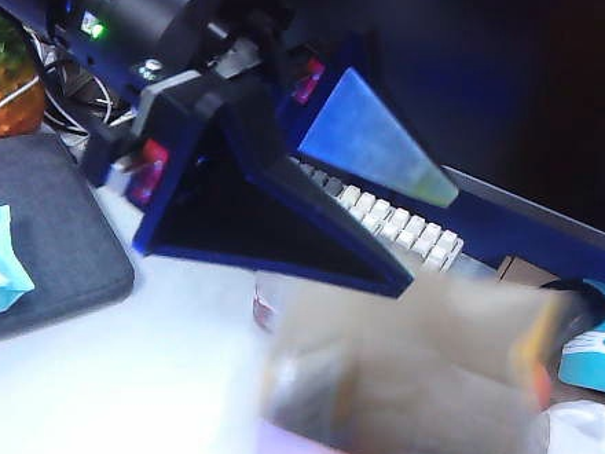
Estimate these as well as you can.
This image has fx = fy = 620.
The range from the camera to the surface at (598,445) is 48 cm.
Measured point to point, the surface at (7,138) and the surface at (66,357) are 31 cm apart.
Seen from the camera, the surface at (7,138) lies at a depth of 73 cm.
